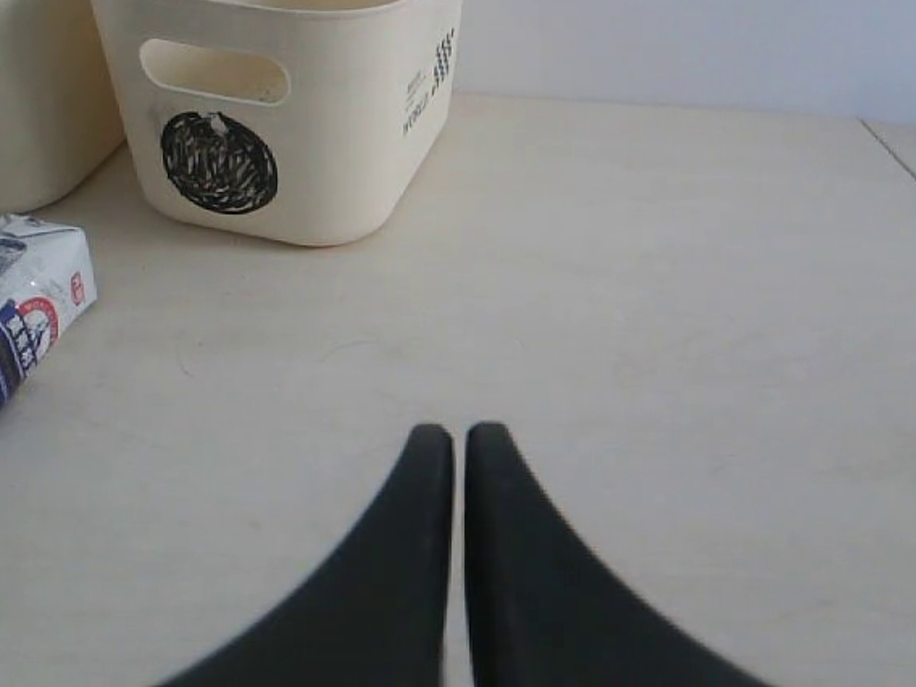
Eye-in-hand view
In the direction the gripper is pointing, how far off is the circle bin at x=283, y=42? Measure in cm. about 29.1 cm
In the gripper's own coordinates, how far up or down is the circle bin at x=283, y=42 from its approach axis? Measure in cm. up: 3.9 cm
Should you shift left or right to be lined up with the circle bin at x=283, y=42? left
